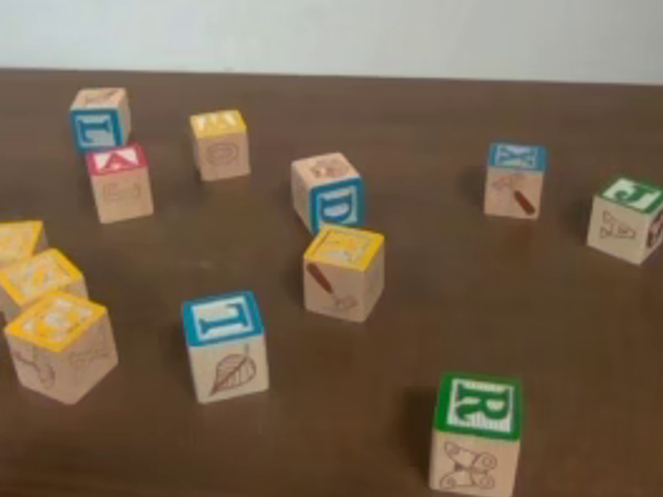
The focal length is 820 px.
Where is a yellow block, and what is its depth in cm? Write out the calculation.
Location: (345, 247)
Edges: (312, 242), (379, 253)
Size in pixels = √((379 - 312)² + (253 - 242)²) = 68 px
Physical size ≈ 3.2 cm
Distance = focal length × physical size / size in pixels = 820 × 3.2 / 68 = 38.6 cm
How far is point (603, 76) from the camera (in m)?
0.635
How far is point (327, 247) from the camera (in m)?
0.381
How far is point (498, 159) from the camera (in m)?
0.460
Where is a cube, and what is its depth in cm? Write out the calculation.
Location: (222, 322)
Edges: (217, 298), (236, 394)
Size in pixels = √((236 - 217)² + (394 - 298)²) = 98 px
Physical size ≈ 4.1 cm
Distance = focal length × physical size / size in pixels = 820 × 4.1 / 98 = 34.3 cm
